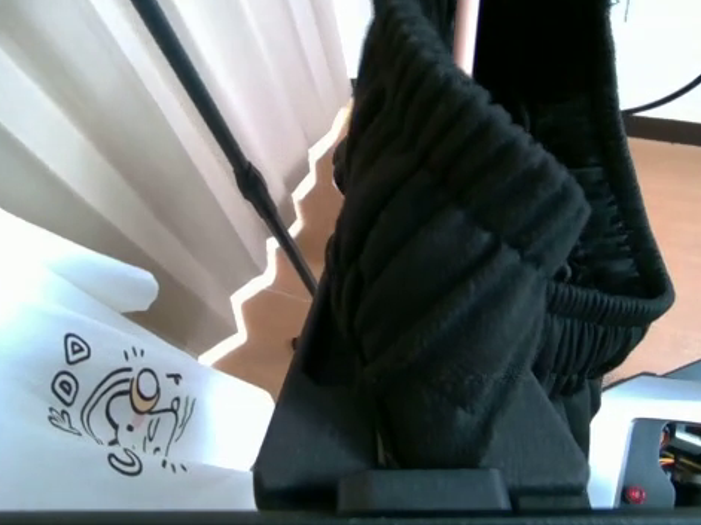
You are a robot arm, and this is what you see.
Could you tell me how far apart the spot at pixel x=688, y=153 and the spot at pixel x=603, y=466 really are?
A: 103.9 cm
B: 210.8 cm
C: 51.2 cm
D: 25.2 cm
-> A
Is the spot at pixel x=664, y=448 less than 40 cm away from where the picture was taken?
A: Yes
B: No
-> B
I want the depth gap: how far behind the spot at pixel x=603, y=466 is the spot at pixel x=683, y=320?
A: 33.3 cm
B: 72.8 cm
-> A
Distance to the spot at pixel x=667, y=191 exceeds distance to the spot at pixel x=637, y=399 by how much?
A: 46.2 cm
B: 70.6 cm
C: 30.2 cm
-> A
